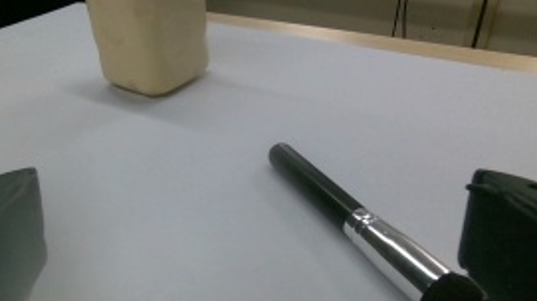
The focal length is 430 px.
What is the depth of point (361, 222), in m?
0.207
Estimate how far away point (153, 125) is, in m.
0.334
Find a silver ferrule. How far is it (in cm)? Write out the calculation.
Pixel: (403, 260)
Endpoints: (351, 215), (430, 284)
Size in pixels = √((430 − 351)² + (284 − 215)²) = 105 px
Actual size ≈ 4.8 cm
Distance from the camera = focal length × actual size / size in pixels = 430 × 4.8 / 105 = 19.7 cm
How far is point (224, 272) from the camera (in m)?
0.207
